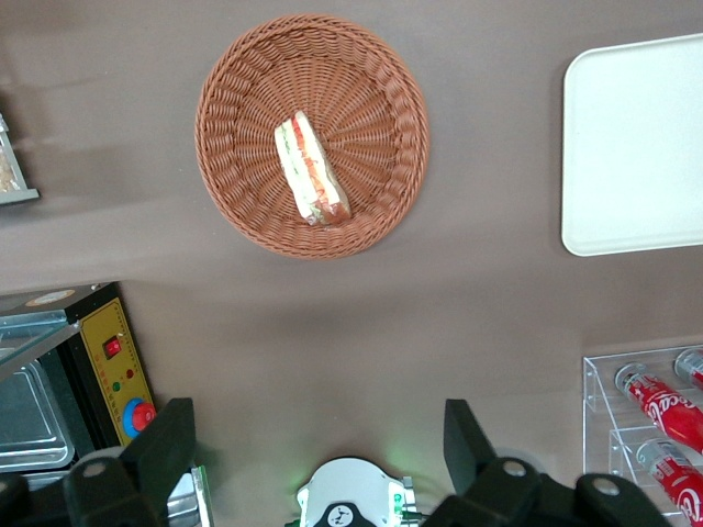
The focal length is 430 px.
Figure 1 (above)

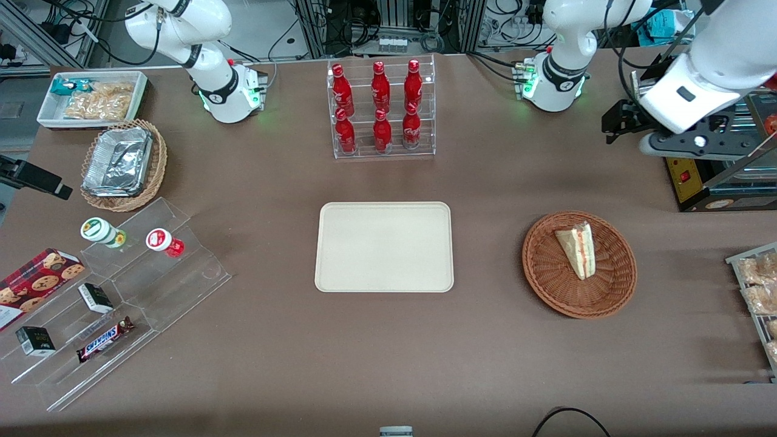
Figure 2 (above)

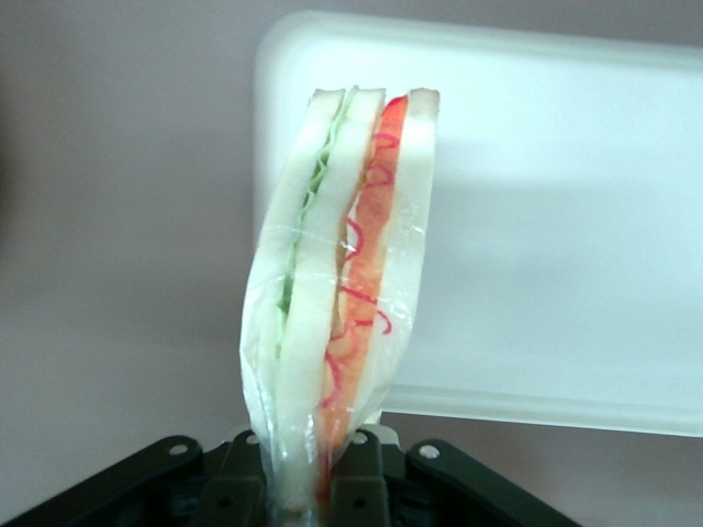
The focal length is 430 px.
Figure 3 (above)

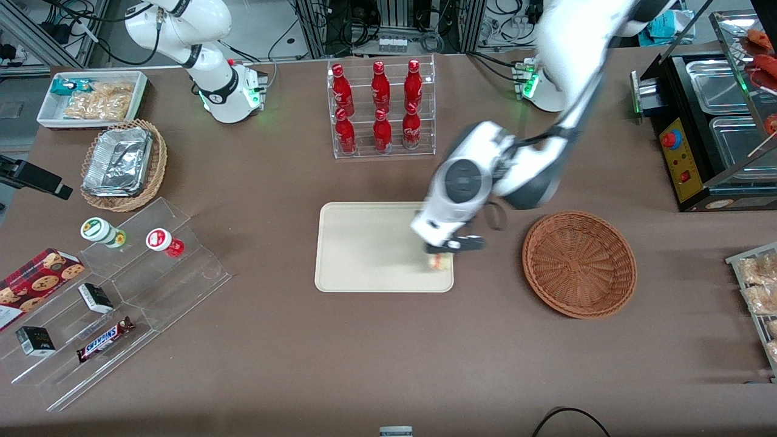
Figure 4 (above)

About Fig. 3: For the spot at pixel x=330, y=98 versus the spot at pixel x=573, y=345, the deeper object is the spot at pixel x=573, y=345.
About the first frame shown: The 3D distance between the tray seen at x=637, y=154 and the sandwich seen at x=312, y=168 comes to 43 cm.
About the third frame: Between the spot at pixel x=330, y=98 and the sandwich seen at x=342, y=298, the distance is 8 cm.
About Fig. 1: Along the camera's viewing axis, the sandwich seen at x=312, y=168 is 51 cm out.
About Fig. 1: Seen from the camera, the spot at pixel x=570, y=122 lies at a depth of 55 cm.
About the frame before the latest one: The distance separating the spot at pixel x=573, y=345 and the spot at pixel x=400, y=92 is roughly 22 cm.
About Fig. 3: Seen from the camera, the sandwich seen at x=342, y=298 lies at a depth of 11 cm.
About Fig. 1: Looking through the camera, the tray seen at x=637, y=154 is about 56 cm away.
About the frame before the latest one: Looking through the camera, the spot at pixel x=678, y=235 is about 29 cm away.
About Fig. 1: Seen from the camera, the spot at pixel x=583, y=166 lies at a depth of 57 cm.
